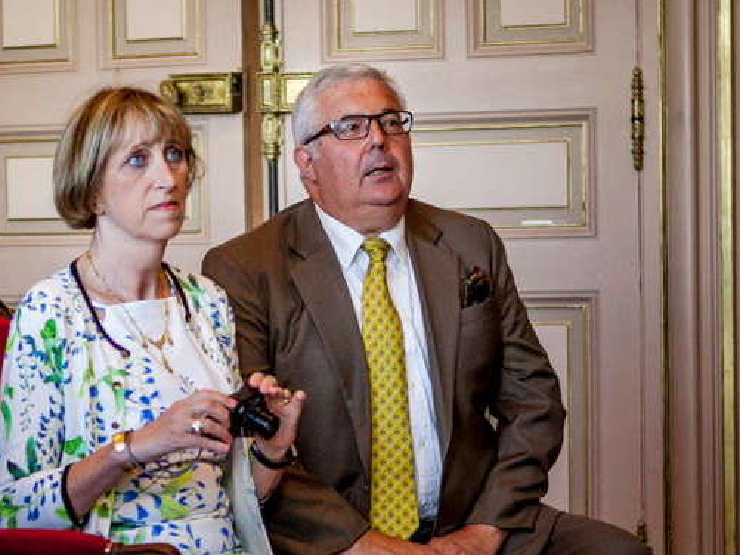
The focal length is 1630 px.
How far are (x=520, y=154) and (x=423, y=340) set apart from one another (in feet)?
4.48

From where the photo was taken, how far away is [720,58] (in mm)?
4135

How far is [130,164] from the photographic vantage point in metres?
2.46

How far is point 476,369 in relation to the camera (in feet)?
9.63

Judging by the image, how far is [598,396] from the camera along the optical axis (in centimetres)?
416

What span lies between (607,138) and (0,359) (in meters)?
1.96

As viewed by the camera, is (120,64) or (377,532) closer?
(377,532)

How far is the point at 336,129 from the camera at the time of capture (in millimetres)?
2905

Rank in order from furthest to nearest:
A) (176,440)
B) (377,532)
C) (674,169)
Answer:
(674,169) → (377,532) → (176,440)

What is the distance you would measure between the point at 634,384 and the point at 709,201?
1.62 feet

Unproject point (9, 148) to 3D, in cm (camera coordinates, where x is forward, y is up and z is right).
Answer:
(438, 35, -97)

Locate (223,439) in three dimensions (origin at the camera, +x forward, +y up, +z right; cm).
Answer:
(221, -22, -20)

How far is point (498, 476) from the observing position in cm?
286

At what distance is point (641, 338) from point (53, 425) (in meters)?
2.12

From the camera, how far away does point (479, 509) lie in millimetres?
2818

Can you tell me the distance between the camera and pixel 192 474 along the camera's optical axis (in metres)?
2.41

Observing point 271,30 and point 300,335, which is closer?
point 300,335

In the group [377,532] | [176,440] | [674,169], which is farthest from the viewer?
[674,169]

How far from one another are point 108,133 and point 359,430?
2.25 feet

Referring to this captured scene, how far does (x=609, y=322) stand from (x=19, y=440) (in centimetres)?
211

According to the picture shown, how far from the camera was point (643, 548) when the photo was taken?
9.07 ft

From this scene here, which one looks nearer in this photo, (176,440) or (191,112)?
(176,440)

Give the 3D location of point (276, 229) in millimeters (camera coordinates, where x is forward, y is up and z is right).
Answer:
(2950, 86, -169)
